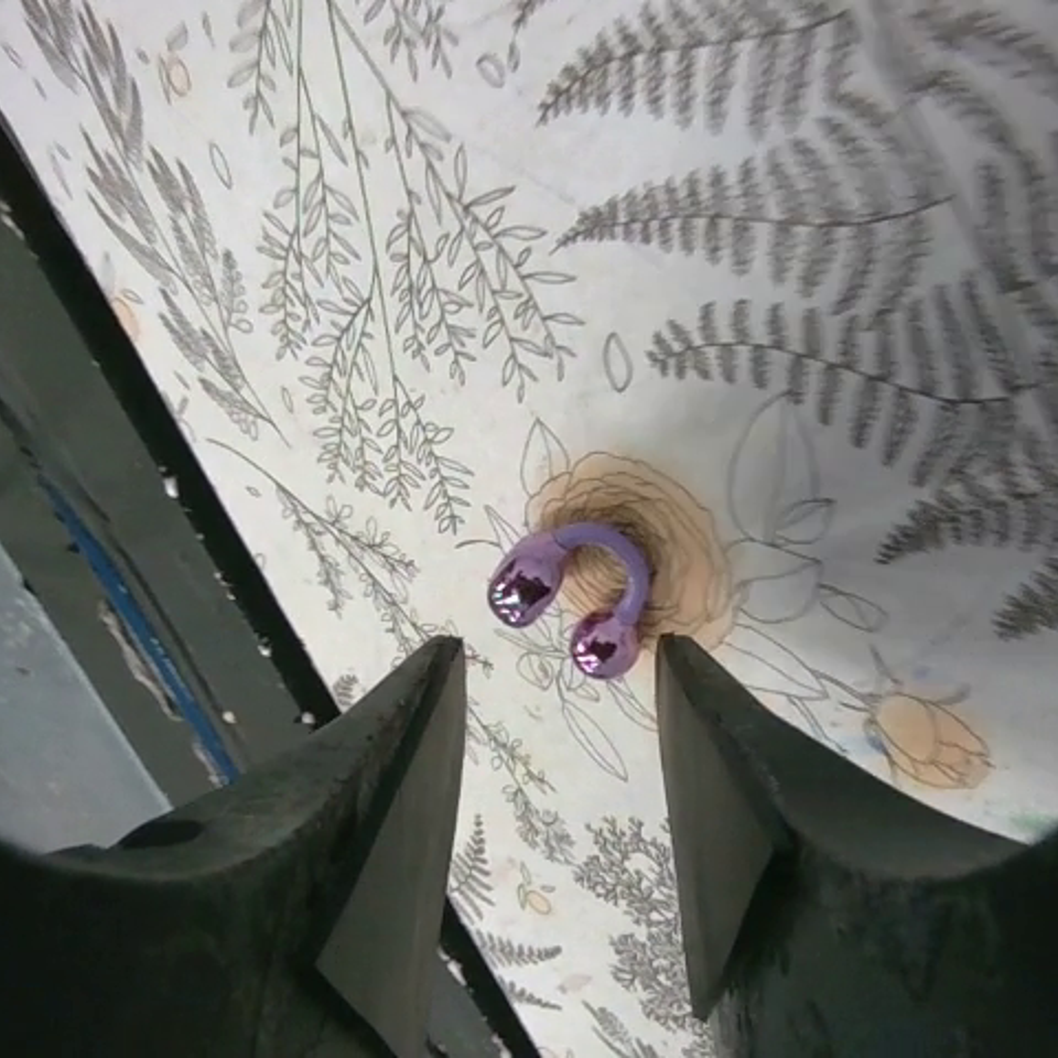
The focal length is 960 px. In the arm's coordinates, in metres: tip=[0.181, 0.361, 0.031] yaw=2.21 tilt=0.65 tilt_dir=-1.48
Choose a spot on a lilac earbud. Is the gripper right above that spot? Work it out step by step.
Lilac earbud: pixel (605, 644)
Spot straight below the gripper: (636, 583)
Gap right in the picture ≈ -0.005 m
Gap up in the picture ≈ -0.013 m
Picture right, in the arm's axes = (cos(yaw), sin(yaw)) = (cos(2.21), sin(2.21)) = (-0.597, 0.803)
Picture up, in the arm's axes = (-sin(yaw), cos(yaw)) = (-0.803, -0.597)
Move = gap right × picture right + gap up × picture up = -0.005 × (-0.597, 0.803) + (-0.013) × (-0.803, -0.597) = (0.013, 0.004) m
New position = tip + move = (0.181, 0.361) + (0.013, 0.004) = (0.194, 0.365) m
Distance to move = √(0.013² + 0.004²) = 0.014 m
Lined up (within 0.02 m)? 0.014 < 0.02, so yes
